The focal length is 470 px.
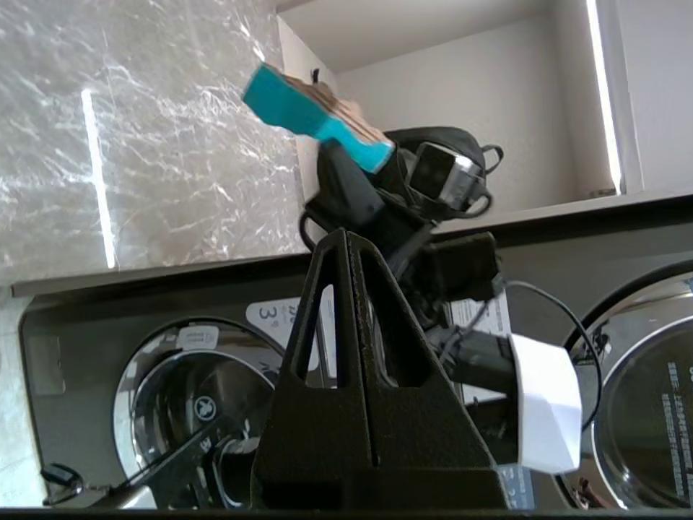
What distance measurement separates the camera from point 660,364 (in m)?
0.776

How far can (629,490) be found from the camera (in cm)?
81.4

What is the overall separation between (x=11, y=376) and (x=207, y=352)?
58.3cm

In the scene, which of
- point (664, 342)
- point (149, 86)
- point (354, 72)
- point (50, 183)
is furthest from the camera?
point (354, 72)

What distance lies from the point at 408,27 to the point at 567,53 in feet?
1.142

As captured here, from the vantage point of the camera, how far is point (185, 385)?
112.5 centimetres

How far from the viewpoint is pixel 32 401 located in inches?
46.71

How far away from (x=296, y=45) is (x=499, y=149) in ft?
1.660

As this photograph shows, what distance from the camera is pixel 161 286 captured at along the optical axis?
1.081 m

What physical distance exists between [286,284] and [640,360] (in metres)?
0.631

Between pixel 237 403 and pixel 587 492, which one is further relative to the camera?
pixel 237 403

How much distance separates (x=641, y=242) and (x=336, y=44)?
78.3cm

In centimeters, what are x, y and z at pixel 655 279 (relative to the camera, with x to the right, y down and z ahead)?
(47.7, 3.1, 76.9)

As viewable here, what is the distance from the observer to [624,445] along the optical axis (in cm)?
81.1

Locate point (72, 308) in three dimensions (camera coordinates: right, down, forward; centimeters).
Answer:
(-71.8, 12.6, 116.1)

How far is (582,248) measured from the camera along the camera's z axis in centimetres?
81.4

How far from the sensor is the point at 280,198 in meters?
0.831

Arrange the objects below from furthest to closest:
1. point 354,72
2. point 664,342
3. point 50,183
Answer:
point 354,72 > point 664,342 > point 50,183

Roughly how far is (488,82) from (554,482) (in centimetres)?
88.1

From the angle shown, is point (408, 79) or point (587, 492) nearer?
point (587, 492)

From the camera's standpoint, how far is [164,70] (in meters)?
0.548

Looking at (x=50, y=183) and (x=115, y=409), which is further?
(x=115, y=409)

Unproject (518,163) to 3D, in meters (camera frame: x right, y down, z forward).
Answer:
(0.401, -0.227, 1.148)
